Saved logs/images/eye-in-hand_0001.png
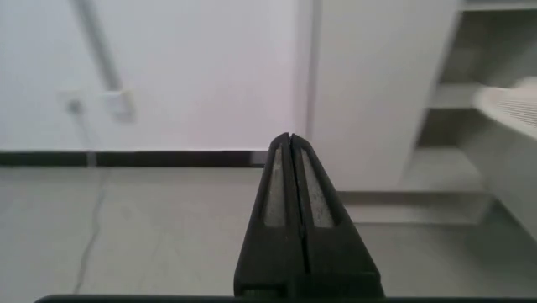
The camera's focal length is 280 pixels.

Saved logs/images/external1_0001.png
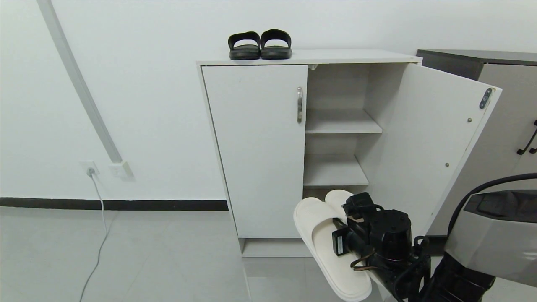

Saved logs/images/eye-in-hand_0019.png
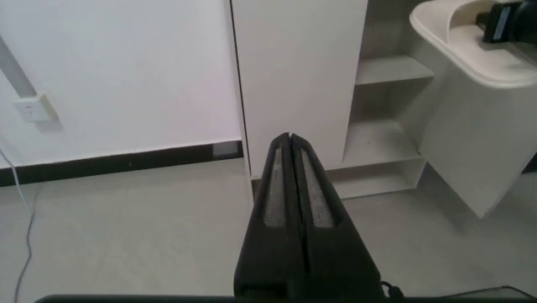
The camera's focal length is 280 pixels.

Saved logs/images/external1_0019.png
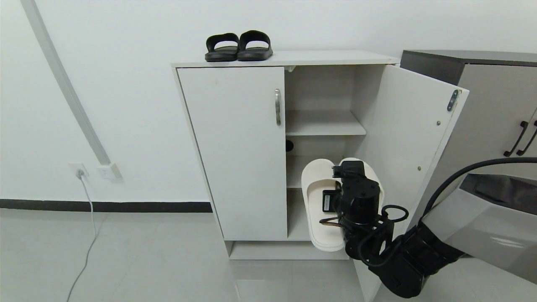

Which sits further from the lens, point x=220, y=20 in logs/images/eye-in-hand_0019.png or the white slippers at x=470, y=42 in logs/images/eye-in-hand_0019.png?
The farther one is point x=220, y=20 in logs/images/eye-in-hand_0019.png.
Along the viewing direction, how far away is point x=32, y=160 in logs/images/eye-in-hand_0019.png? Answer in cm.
It's about 69.8 centimeters away.
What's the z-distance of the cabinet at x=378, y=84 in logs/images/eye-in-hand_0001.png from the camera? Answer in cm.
Estimated at 43.5 centimeters.
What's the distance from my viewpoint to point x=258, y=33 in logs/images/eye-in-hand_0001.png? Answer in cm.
About 60.0 centimeters.
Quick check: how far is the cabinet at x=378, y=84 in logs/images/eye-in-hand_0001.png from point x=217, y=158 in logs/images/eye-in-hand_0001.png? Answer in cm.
Roughly 48.1 centimeters in a straight line.
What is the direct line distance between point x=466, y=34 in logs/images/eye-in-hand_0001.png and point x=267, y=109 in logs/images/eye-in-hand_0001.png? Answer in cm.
They're about 46.3 centimeters apart.
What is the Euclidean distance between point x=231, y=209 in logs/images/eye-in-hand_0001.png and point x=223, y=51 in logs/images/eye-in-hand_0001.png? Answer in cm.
37.4 centimeters or so.
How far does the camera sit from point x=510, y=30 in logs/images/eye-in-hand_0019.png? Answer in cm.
26.1 centimeters, roughly.
